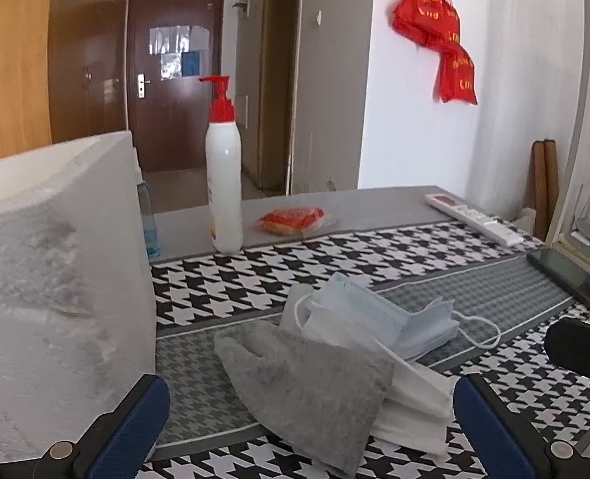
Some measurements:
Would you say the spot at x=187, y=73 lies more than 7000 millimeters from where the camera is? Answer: No
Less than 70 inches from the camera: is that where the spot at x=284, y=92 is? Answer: No
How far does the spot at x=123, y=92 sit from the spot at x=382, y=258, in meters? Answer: I get 3.677 meters.
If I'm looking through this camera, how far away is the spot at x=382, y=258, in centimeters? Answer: Maybe 39.2 centimeters.
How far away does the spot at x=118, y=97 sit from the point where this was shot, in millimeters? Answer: The spot at x=118, y=97 sits about 2740 millimeters away.
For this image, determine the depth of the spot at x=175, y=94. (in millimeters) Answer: Roughly 3341 millimeters from the viewpoint.
